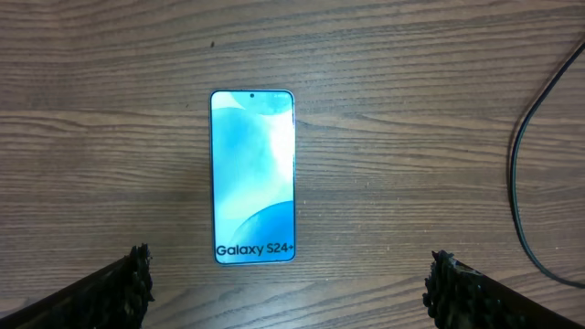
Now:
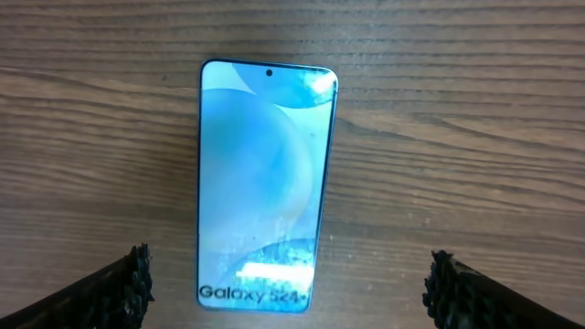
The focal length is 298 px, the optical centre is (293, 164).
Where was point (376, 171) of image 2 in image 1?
[327, 152]
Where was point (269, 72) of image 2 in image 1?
[252, 95]
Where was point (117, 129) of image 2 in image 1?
[157, 140]
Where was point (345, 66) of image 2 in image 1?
[298, 88]
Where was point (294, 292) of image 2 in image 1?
[284, 244]
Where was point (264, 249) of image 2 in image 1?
[259, 213]
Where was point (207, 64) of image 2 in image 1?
[214, 93]
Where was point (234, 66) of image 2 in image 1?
[230, 93]
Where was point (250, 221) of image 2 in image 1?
[249, 193]
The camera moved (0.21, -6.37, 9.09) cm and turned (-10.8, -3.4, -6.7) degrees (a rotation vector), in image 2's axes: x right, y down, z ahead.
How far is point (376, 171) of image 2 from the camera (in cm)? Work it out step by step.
Same point in image 1: (327, 152)
Lens distortion: small
Without the rotation = (327, 152) rotated by (10.8, 3.4, 6.7) degrees = (351, 100)
Parallax in y = 100 - 171 = -71 px
Pixels from centre = 100 - 164 = -64 px
Depth = (focal length · move down - pixels from centre · move ahead) / parallax = (298 · (-6.37) - (-64) · 9.09) / (-71) = (-1898.26 - (-581.76)) / (-71) = -1316.5 / (-71) = 18.5 cm
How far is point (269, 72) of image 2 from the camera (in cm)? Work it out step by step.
Same point in image 1: (252, 95)
Lens distortion: small
Without the rotation = (252, 95) rotated by (10.8, 3.4, 6.7) degrees = (280, 29)
Parallax in y = 29 - 72 = -43 px
Pixels from centre = 29 - 164 = -135 px
Depth = (focal length · move down - pixels from centre · move ahead) / parallax = (298 · (-6.37) - (-135) · 9.09) / (-43) = (-1898.26 - (-1227.15)) / (-43) = -671.11 / (-43) = 15.6 cm
